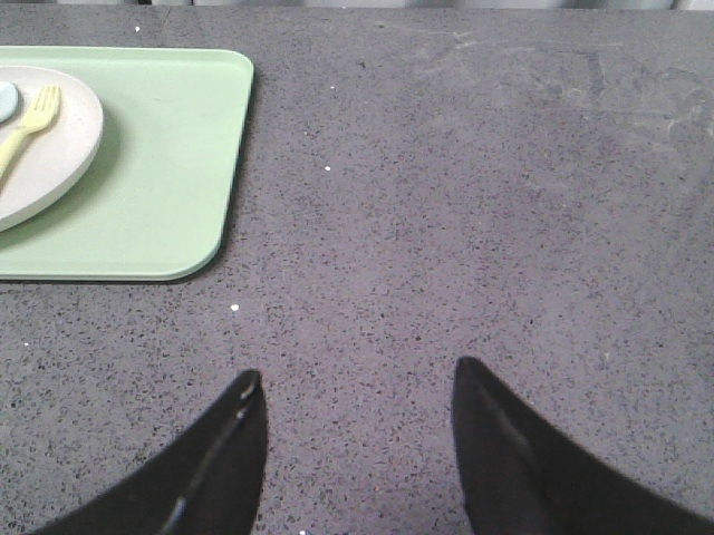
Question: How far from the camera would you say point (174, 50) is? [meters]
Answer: 0.513m

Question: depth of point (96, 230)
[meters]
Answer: 0.388m

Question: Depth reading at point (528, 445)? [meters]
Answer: 0.080m

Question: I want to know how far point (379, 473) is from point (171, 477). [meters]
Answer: 0.231m

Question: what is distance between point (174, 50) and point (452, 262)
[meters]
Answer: 0.334m

